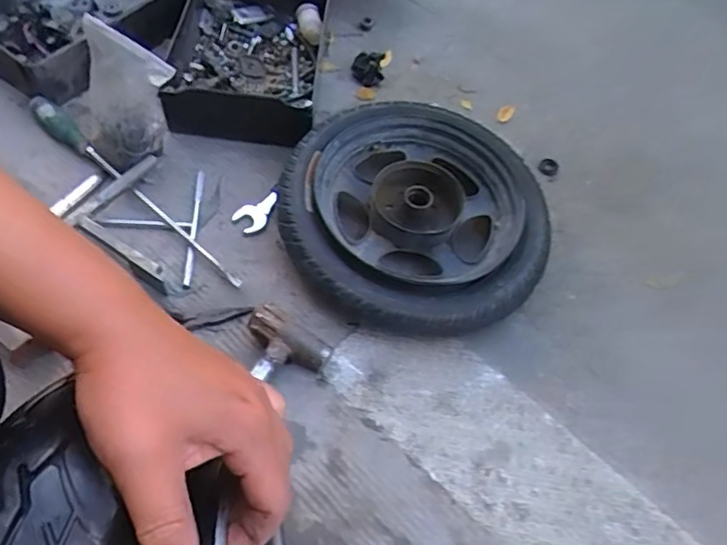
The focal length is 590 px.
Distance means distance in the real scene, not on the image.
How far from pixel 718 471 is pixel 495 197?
0.41 m

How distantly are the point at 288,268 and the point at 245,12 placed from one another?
46.1cm

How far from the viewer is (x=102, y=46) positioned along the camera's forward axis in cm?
70.2

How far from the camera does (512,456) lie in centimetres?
64.1

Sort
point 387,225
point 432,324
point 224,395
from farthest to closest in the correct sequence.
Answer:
1. point 387,225
2. point 432,324
3. point 224,395

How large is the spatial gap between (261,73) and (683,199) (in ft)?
2.11

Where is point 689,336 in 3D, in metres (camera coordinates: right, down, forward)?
(0.407, 0.080, 0.734)

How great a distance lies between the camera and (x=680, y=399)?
69.1 centimetres

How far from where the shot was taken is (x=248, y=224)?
75.8cm

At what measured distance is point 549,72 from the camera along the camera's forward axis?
1008mm

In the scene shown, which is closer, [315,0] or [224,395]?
[224,395]

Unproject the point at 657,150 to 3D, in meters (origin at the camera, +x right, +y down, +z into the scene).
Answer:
(0.464, -0.193, 0.929)

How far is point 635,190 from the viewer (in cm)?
84.6

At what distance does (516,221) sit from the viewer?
0.73 m

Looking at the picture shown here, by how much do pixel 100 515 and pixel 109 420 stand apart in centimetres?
3.8

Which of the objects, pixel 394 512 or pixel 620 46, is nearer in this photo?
pixel 394 512

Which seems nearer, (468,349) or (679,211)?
(468,349)

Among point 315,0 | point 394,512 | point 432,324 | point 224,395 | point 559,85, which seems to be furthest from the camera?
point 559,85

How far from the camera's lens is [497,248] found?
723 millimetres

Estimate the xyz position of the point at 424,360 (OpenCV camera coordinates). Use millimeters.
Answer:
(72, 103, 691)

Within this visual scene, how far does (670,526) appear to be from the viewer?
621 mm

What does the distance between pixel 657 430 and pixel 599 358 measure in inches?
3.92

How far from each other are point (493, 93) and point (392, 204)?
41.3 cm
